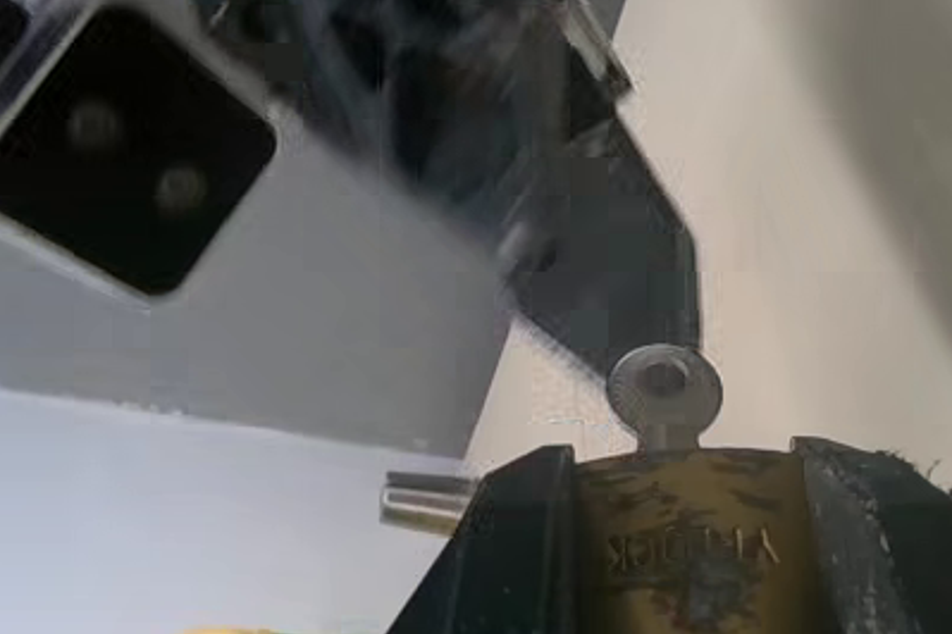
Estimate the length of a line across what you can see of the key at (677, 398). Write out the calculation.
True size ≈ 1.3 cm
Opposite edges: (607, 398), (721, 398)
Size in the image = 721 - 607 = 114 px
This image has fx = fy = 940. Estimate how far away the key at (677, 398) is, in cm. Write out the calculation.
Distance = focal length × true size / size in the image = 940 × 1.3 / 114 = 10.7 cm
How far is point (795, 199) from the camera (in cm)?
30.4
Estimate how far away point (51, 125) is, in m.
0.14
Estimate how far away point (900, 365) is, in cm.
23.2
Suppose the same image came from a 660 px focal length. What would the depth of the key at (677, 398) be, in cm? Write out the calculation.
Distance = focal length × true size / size in the image = 660 × 1.3 / 114 = 7.5 cm
